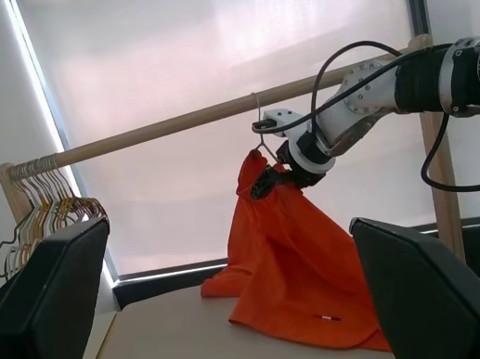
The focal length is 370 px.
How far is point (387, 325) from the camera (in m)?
0.088
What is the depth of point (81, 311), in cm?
8.3
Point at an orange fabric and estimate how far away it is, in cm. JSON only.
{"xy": [292, 271], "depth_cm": 57.1}
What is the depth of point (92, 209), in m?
0.782
